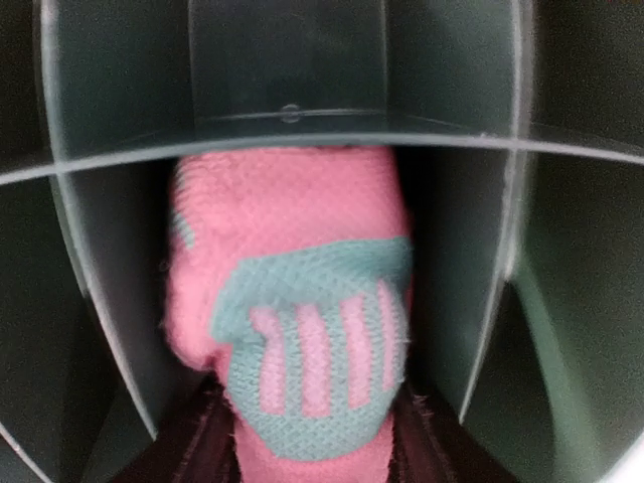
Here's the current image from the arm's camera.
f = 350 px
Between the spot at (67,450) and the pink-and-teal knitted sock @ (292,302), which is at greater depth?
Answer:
the spot at (67,450)
